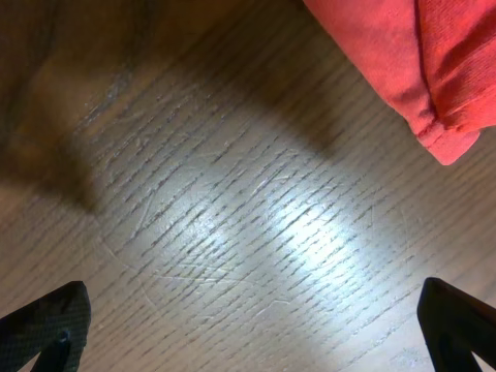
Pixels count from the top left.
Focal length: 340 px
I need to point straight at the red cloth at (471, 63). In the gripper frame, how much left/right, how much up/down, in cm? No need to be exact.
6 to the right, then 6 up
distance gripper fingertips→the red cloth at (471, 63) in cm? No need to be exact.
9
